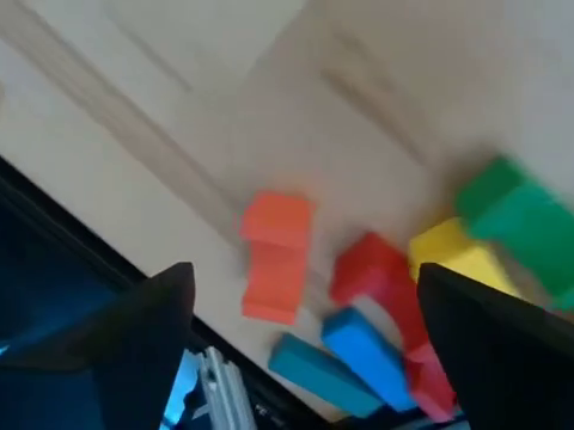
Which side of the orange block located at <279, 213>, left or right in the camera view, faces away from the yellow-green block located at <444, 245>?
left
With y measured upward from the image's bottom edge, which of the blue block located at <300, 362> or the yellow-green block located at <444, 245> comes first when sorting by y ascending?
the blue block
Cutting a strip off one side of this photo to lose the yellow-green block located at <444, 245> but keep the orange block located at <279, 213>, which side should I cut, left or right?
right
